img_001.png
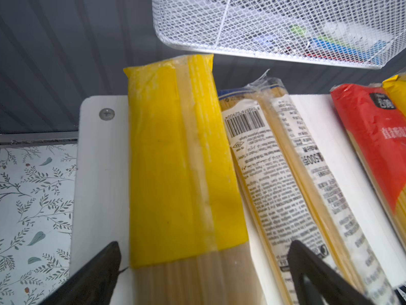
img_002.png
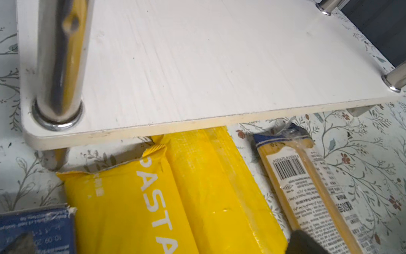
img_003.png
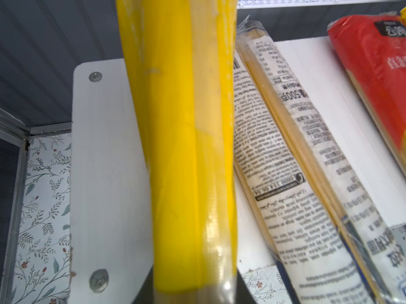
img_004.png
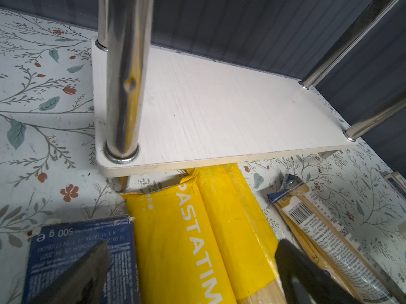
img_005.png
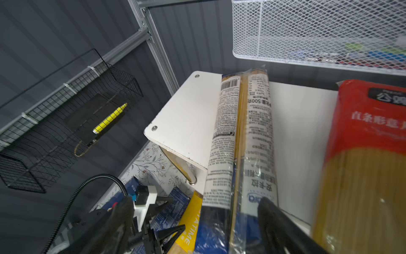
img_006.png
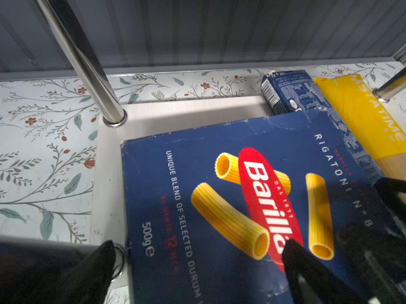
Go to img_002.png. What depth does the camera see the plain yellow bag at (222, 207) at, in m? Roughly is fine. about 0.22 m
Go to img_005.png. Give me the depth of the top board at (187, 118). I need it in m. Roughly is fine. about 0.27 m
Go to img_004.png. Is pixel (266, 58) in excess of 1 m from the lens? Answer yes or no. no
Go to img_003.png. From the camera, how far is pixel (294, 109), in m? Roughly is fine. about 0.13 m
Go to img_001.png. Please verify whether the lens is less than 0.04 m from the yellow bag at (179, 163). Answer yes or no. no
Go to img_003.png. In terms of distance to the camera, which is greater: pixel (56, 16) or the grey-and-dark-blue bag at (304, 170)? pixel (56, 16)
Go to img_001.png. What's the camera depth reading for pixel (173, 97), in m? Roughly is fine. about 0.12 m
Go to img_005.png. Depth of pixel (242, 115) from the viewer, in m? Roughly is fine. about 0.21 m
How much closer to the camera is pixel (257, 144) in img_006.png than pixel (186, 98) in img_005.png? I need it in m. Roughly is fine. 0.17 m
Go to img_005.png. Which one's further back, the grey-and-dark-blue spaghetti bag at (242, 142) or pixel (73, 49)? pixel (73, 49)
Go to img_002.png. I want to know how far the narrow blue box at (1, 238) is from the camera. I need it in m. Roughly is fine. about 0.13 m
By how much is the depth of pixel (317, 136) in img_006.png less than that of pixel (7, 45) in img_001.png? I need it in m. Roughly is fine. 0.12 m
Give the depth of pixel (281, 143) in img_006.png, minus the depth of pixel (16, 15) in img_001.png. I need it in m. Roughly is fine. -0.10 m
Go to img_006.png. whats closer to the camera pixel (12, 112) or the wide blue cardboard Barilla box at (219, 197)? the wide blue cardboard Barilla box at (219, 197)
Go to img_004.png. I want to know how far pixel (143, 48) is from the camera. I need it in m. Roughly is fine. about 0.08 m
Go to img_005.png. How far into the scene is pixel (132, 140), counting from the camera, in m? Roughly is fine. about 0.69 m
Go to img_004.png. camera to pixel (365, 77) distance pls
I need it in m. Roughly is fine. about 0.64 m
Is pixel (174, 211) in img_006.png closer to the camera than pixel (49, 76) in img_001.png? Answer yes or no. yes
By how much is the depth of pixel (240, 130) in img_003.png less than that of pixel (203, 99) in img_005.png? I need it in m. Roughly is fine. 0.17 m
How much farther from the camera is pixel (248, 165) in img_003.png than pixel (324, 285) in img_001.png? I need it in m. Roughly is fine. 0.05 m
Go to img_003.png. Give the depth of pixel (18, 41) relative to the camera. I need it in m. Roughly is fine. about 0.29 m
